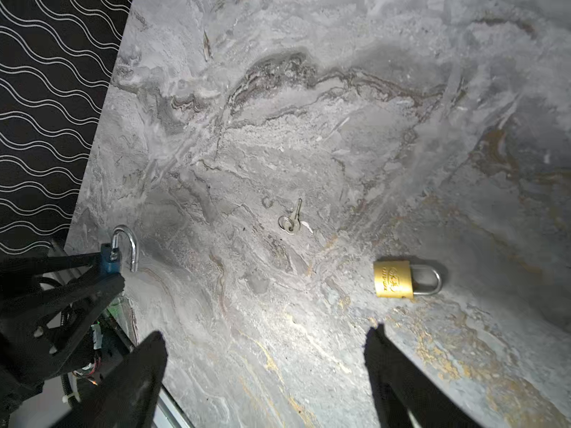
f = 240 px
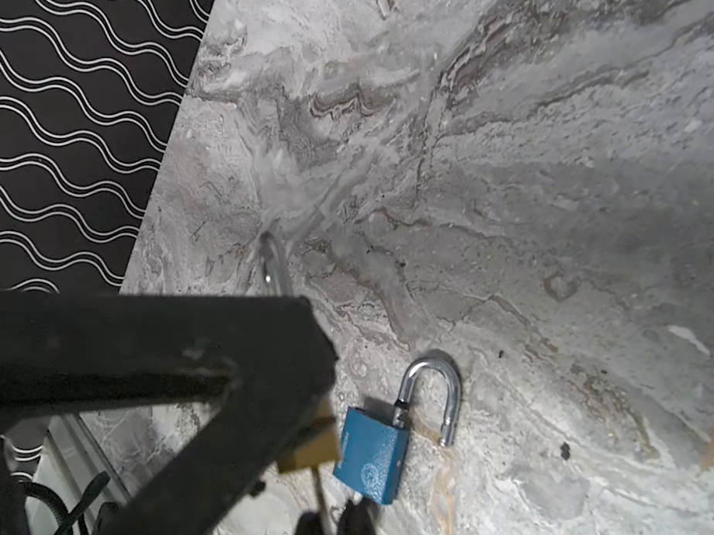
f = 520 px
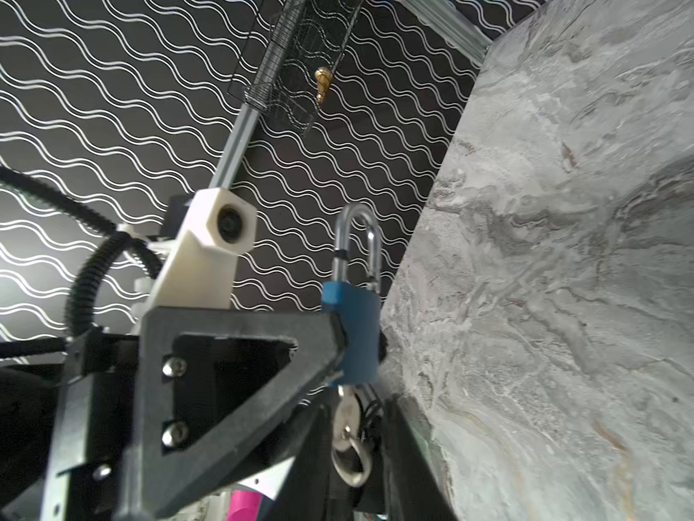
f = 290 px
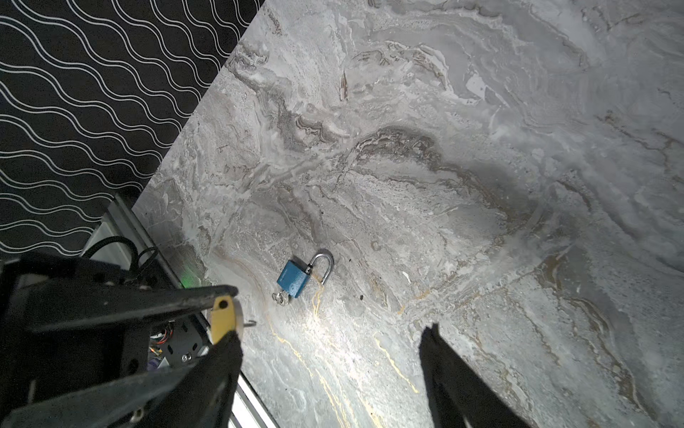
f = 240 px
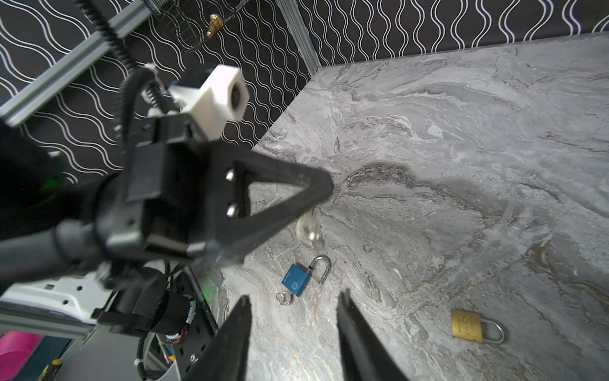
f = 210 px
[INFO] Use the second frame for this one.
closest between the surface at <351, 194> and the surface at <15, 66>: The surface at <351, 194>.
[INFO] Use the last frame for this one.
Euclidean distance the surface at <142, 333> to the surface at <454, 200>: 497 mm.
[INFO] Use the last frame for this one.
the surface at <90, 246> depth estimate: 112 mm.
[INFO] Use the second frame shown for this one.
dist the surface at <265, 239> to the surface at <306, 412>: 324 mm.
